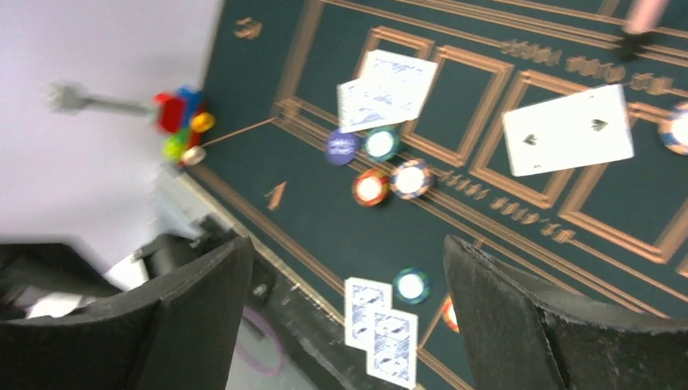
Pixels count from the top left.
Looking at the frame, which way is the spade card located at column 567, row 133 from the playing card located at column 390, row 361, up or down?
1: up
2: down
1
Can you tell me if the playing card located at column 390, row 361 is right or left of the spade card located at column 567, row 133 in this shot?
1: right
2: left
2
